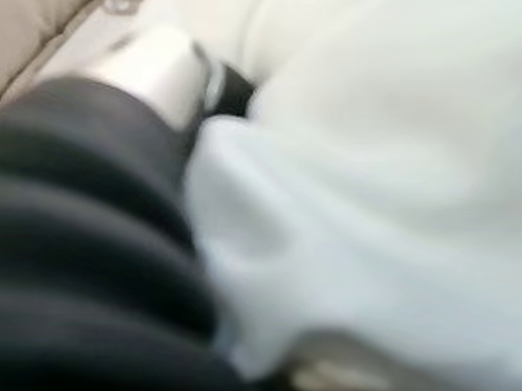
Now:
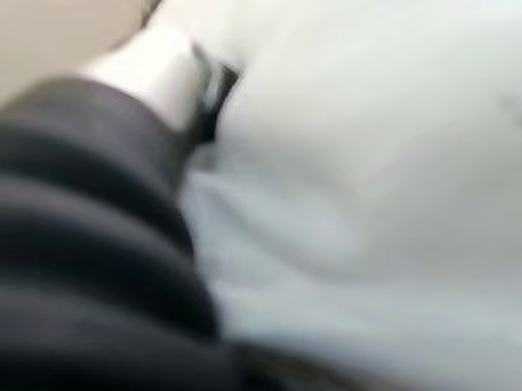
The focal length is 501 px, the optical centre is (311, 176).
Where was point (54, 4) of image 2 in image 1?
out of view
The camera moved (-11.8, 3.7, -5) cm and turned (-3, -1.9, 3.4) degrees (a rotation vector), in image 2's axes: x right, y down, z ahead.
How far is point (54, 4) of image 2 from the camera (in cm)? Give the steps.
In image 1: out of view, so can't triangulate
Depth: about 71.3 cm
